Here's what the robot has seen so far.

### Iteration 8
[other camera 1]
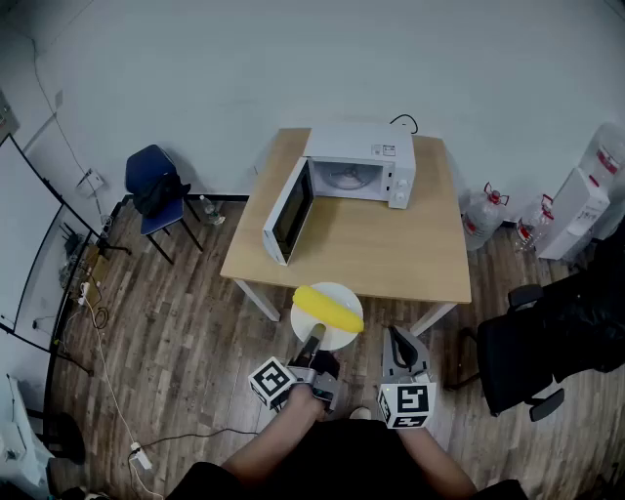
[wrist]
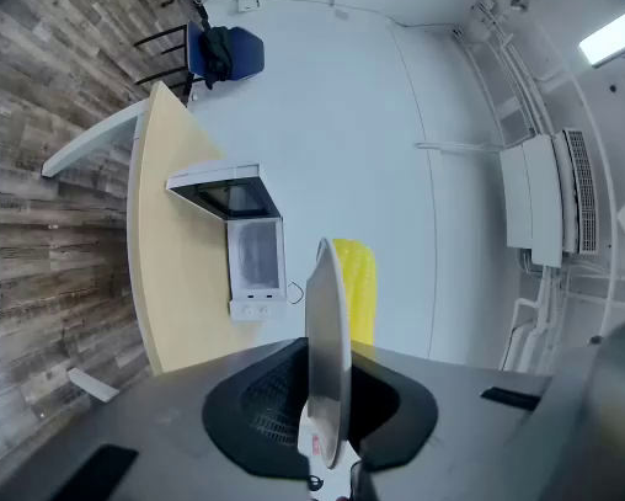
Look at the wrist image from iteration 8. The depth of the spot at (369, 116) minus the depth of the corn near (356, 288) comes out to 1074 millimetres.

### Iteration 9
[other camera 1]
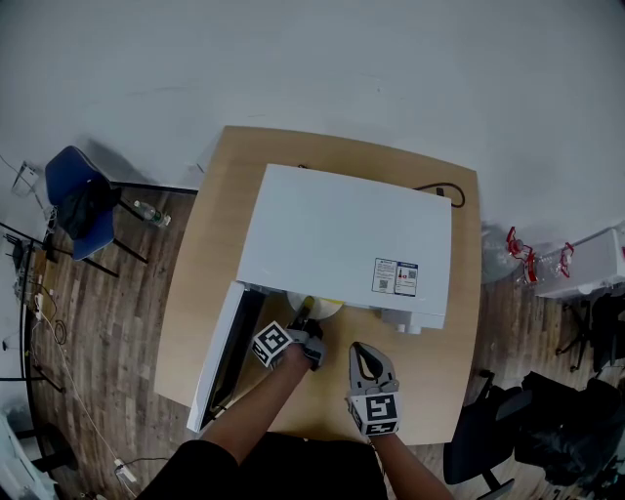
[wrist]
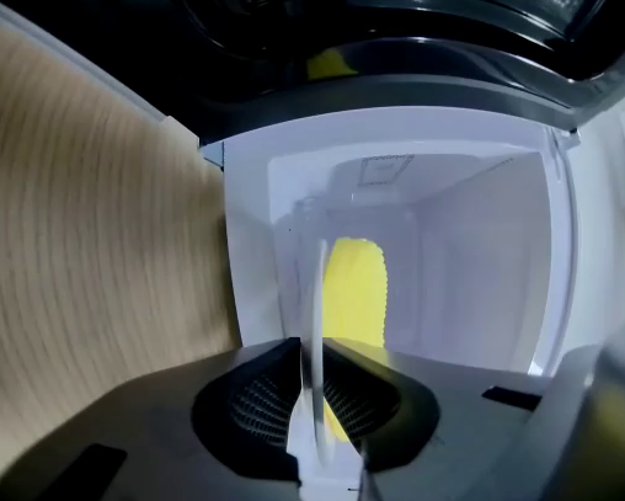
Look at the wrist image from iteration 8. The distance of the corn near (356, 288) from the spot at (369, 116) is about 1547 millimetres.
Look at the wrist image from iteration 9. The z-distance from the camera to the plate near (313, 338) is 92 millimetres.
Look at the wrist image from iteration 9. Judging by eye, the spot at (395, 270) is 311 millimetres from the camera.
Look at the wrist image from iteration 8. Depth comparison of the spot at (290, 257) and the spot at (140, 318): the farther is the spot at (290, 257).
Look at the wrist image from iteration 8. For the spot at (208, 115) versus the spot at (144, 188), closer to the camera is the spot at (144, 188).
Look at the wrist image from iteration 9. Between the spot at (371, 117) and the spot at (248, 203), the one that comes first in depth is the spot at (371, 117).
